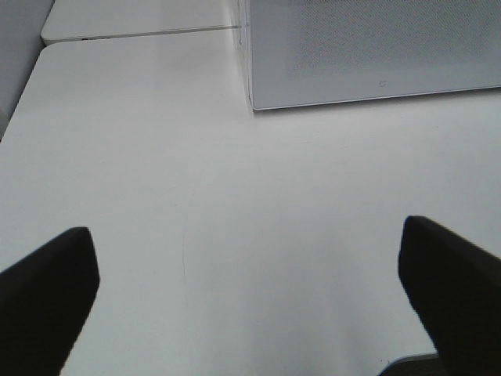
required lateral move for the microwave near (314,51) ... right
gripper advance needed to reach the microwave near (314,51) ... 37.3 centimeters
